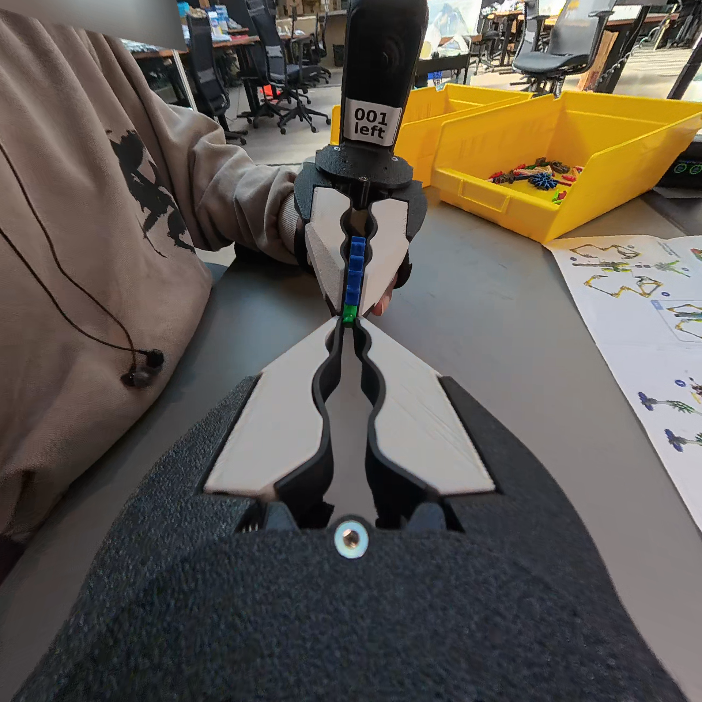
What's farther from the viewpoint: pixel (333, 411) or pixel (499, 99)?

pixel (499, 99)

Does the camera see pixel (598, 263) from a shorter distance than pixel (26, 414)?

No

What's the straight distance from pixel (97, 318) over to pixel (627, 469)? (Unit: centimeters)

38.2

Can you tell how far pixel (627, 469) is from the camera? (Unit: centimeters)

19.1

